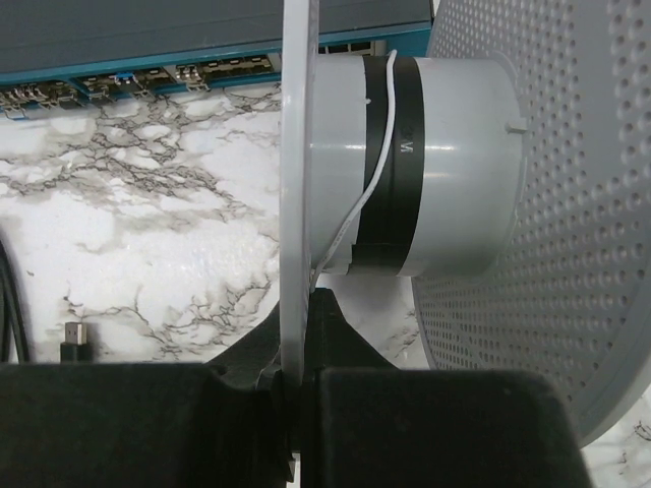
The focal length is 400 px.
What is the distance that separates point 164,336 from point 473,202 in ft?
0.755

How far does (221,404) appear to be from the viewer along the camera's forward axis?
1.67 inches

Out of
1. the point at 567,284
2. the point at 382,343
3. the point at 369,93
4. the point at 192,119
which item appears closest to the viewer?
the point at 567,284

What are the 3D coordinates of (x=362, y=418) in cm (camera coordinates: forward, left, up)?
(3.2, -0.3, -1.4)

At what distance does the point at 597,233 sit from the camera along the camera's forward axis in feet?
0.277

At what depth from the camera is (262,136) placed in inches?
10.81

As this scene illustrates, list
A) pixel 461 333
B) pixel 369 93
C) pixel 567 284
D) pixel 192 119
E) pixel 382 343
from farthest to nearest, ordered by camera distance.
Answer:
pixel 192 119 → pixel 382 343 → pixel 461 333 → pixel 369 93 → pixel 567 284

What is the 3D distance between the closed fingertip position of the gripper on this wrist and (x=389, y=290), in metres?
0.119

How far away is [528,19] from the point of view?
11.0cm

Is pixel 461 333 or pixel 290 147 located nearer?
pixel 290 147

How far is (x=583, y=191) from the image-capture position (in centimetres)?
8.9

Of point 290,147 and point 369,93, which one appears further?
point 369,93

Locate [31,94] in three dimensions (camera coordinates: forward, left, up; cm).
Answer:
(25.8, 19.5, 10.1)

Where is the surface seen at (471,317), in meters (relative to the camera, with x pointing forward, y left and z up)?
(0.143, -0.051, -0.025)

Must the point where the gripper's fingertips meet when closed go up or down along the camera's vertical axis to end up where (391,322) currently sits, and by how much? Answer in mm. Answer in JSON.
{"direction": "down", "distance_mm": 29}

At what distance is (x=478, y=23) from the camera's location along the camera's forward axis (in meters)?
0.140

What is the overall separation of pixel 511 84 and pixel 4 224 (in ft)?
1.109

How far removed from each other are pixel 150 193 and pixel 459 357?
231 mm

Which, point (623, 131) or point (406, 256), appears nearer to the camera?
point (623, 131)

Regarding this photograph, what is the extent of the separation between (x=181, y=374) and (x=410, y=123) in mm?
100

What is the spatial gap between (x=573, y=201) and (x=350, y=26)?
7.33 inches

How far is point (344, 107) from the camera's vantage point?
0.114 metres

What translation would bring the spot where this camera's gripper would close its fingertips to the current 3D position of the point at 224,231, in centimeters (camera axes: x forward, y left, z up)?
(12.3, 6.5, 3.1)

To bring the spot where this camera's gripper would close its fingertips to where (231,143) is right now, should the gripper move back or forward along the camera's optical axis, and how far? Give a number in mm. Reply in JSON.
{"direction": "forward", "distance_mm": 127}

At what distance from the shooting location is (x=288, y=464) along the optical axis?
0.258 ft

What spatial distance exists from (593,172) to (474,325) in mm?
70

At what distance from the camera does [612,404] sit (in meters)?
0.080
